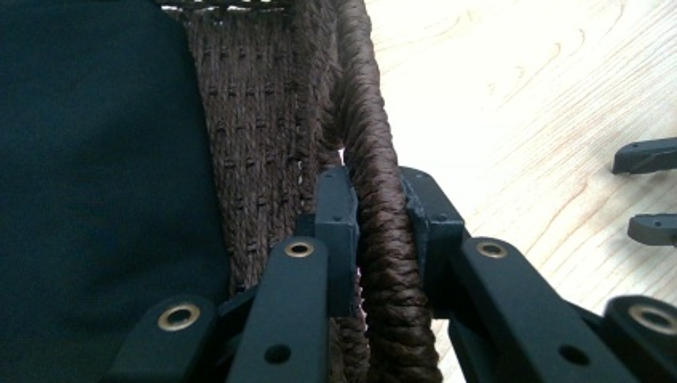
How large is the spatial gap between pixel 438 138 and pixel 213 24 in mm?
171

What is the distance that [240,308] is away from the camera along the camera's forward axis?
69 mm

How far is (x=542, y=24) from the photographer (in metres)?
0.292

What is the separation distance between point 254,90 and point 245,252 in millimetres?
102

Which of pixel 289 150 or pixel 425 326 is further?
pixel 289 150

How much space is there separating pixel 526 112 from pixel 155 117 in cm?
24.2

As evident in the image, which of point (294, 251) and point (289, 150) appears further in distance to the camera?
point (289, 150)

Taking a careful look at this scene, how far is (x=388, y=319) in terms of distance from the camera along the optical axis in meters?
0.073

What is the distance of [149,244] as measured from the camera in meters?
0.146

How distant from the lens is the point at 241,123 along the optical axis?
209mm

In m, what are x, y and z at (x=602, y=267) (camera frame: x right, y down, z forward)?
(0.164, 0.047, 0.213)

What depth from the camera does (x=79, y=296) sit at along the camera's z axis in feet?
0.423

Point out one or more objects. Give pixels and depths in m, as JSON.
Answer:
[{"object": "dark cloth", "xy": [96, 174], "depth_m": 0.140}]

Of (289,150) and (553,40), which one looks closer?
(289,150)

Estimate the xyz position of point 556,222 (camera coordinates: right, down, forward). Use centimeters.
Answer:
(14.0, 2.0, 22.1)

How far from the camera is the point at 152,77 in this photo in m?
0.163

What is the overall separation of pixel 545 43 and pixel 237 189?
272mm

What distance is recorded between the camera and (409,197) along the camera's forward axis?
0.290 feet
